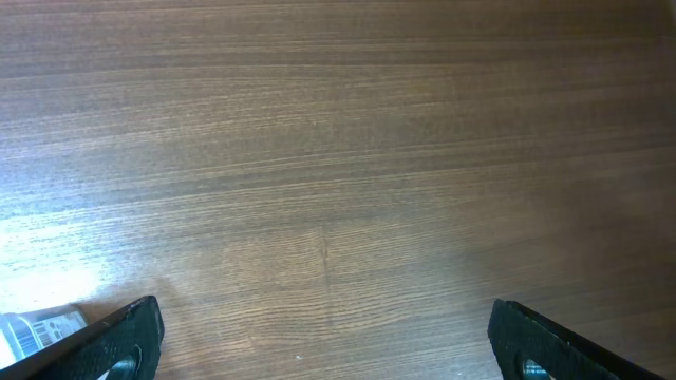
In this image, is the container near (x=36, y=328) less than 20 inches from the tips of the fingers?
Yes

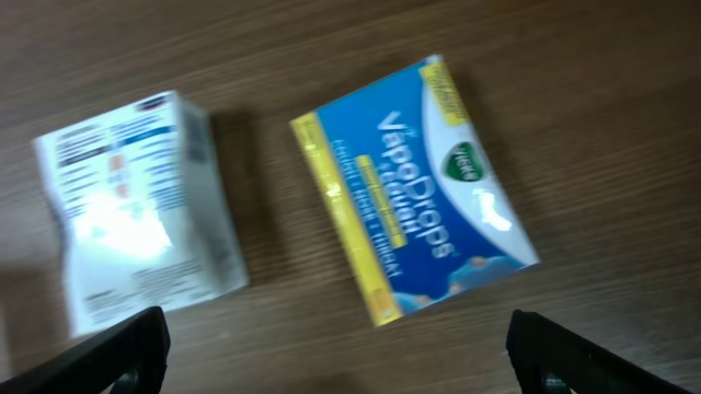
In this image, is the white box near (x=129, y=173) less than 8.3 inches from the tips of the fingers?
Yes

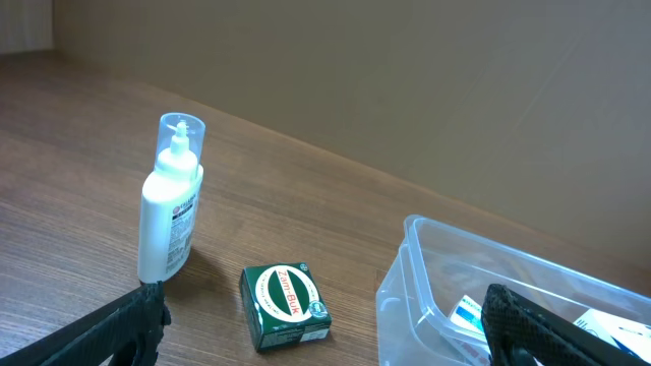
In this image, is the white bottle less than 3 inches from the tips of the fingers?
No

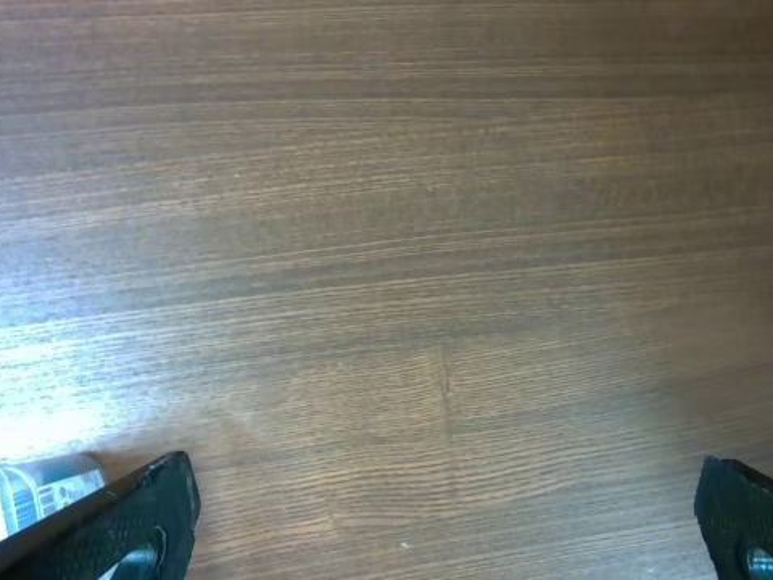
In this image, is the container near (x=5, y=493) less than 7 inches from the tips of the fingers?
No

